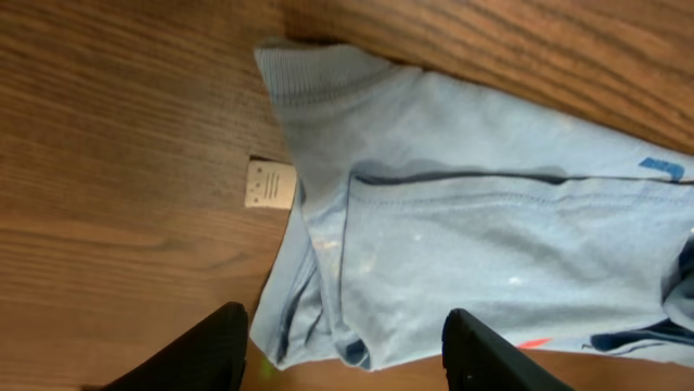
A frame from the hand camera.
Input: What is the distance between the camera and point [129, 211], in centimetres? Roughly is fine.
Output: 17
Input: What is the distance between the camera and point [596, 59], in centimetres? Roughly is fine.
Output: 14
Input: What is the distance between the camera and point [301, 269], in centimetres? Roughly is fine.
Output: 21
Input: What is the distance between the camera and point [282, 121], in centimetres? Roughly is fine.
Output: 15
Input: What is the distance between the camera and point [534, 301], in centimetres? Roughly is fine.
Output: 21
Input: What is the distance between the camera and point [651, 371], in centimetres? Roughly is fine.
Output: 34
